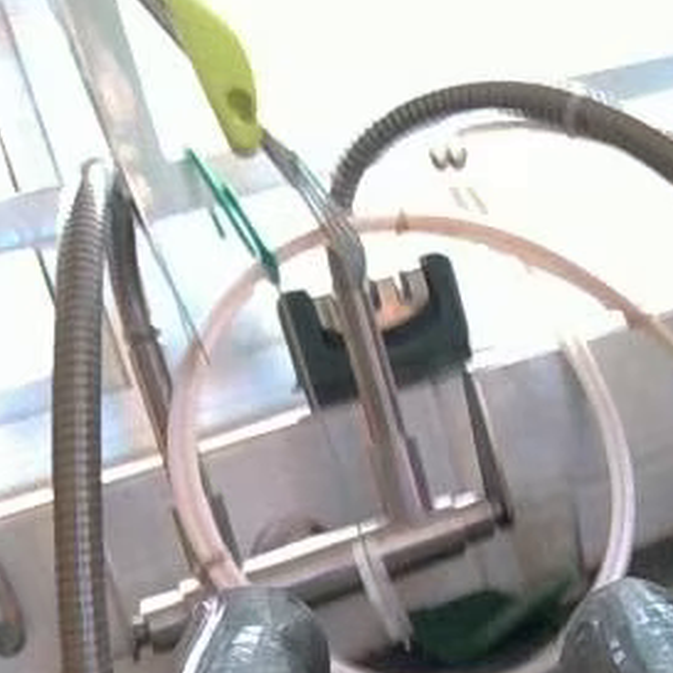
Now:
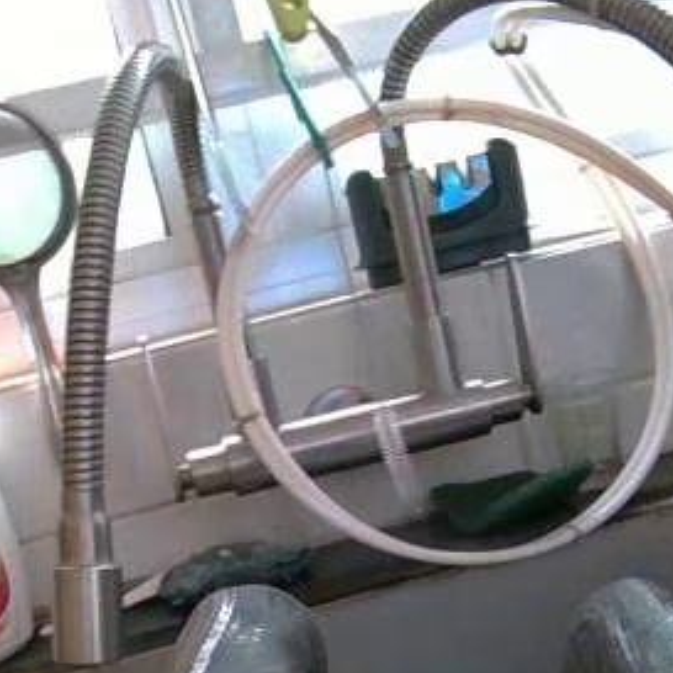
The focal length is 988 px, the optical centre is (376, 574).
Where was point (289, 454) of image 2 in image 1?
hidden
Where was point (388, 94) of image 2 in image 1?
[335, 210]
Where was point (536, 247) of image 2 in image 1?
[477, 361]
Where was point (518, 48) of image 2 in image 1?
[460, 161]
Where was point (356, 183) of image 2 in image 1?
[289, 303]
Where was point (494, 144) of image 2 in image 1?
[429, 259]
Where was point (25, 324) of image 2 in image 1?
out of view
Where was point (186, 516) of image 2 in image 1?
out of view
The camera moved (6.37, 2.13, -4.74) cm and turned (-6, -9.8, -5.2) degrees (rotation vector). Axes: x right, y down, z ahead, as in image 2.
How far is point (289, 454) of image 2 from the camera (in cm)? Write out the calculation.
Same point in image 1: hidden, so can't triangulate
Depth by eye ≈ 46.8 cm
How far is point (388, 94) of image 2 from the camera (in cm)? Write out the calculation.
Same point in image 1: (335, 210)
Lens distortion: small
Without the rotation = (335, 210) rotated by (6, 9.8, 5.2) degrees = (547, 88)
Disparity in x = 547 − 388 = 159 px
Pixels from centre = 547 − 376 = 171 px
Depth = (focal length × move right − pixels from centre × move ahead) ÷ disparity = (988 × 6.37 − 171 × (-4.74)) ÷ 159 = (6293.56 − (-810.54)) ÷ 159 = 7104.1 ÷ 159 = 44.7 cm
